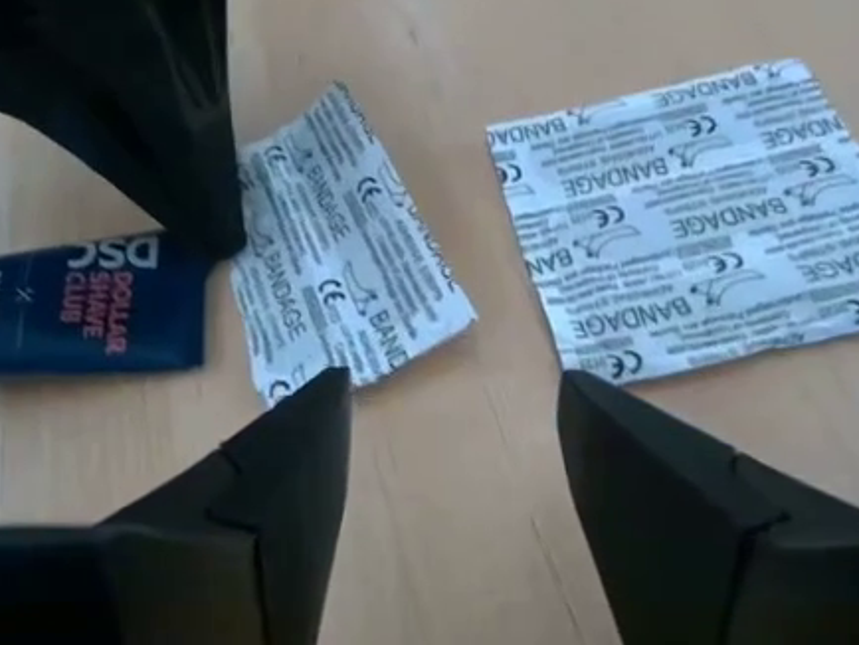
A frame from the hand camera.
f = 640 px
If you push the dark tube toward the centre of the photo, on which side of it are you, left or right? left
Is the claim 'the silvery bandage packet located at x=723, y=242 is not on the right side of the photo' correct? no
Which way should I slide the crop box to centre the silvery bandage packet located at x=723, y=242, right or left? right
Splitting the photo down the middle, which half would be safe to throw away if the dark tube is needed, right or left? right
